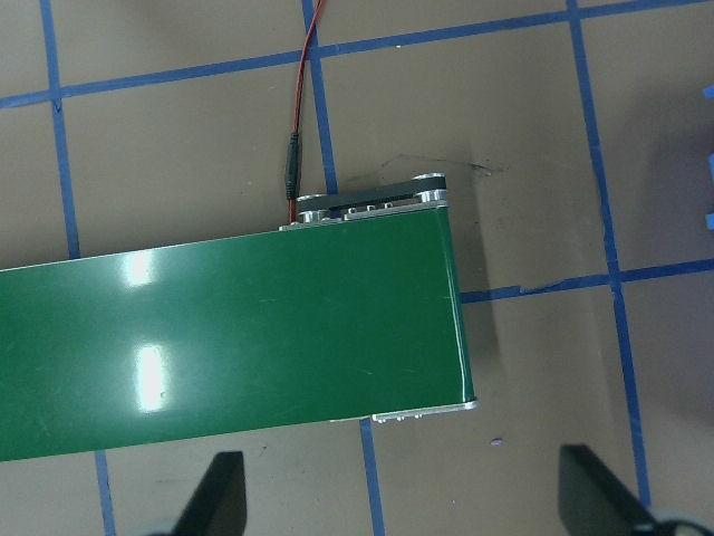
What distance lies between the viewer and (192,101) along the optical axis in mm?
467

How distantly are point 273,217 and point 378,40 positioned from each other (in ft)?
0.60

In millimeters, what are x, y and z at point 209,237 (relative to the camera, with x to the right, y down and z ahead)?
(-139, -25, 465)

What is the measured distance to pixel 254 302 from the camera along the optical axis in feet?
1.30

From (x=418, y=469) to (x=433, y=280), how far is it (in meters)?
0.18

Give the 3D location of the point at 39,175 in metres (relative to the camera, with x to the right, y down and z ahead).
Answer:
(-0.297, -0.081, 0.470)

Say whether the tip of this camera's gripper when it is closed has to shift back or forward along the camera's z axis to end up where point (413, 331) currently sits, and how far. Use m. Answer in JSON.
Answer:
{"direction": "forward", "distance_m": 0.234}

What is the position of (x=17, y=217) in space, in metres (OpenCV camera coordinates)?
(-0.317, -0.044, 0.470)

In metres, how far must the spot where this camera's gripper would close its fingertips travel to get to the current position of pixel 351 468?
0.33

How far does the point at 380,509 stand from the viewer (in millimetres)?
460

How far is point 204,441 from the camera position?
1.525 feet

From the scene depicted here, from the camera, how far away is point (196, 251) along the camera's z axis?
399 mm

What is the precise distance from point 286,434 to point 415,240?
0.21 m

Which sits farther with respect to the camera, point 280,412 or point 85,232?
point 85,232

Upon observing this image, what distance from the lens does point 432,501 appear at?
1.506ft

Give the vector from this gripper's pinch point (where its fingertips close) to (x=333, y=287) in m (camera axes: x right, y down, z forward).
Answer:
(-0.034, -0.043, 0.236)

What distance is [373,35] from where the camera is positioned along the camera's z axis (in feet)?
1.52

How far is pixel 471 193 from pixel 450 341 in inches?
5.57

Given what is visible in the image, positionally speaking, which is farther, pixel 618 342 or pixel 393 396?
pixel 618 342

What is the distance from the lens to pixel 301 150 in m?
0.46

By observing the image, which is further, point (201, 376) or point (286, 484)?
point (286, 484)

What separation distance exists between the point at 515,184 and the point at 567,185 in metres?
0.04

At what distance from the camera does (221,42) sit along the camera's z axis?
0.47 m

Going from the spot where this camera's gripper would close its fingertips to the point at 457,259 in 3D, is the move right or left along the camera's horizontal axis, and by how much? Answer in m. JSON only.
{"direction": "right", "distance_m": 0.073}

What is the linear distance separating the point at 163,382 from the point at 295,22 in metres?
0.33
